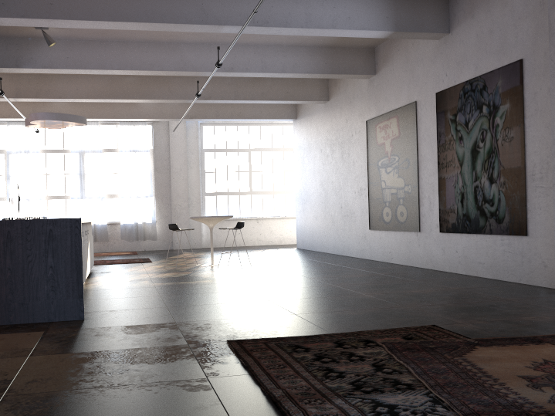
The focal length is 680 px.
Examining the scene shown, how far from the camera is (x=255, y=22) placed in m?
9.24

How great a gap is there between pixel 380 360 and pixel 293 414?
1272mm

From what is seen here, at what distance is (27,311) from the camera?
6.33 metres

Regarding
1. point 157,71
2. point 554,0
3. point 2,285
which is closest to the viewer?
point 2,285

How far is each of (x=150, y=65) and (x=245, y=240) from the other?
980 cm

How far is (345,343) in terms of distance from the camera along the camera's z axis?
15.7 ft

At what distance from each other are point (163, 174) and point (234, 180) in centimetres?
219

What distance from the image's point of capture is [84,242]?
373 inches

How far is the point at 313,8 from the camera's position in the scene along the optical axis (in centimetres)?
943

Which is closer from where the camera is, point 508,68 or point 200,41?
point 508,68

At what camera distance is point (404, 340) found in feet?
15.7

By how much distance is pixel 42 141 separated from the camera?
1957 cm

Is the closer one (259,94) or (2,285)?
(2,285)

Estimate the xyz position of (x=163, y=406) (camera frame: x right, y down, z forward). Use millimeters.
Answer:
(-564, 982, 3370)

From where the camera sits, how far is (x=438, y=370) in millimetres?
3794

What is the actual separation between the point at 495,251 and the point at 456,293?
1651 millimetres

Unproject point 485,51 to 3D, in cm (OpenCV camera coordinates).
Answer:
(272, -205, 898)

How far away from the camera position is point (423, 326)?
17.5ft

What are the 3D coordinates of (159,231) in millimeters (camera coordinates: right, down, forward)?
(-3476, 707, 20159)

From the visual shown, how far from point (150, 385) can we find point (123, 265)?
34.5 feet

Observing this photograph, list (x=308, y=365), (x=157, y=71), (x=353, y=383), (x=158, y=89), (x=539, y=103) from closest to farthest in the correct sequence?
1. (x=353, y=383)
2. (x=308, y=365)
3. (x=539, y=103)
4. (x=157, y=71)
5. (x=158, y=89)

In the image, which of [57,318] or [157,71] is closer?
[57,318]

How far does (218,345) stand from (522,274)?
15.6 ft
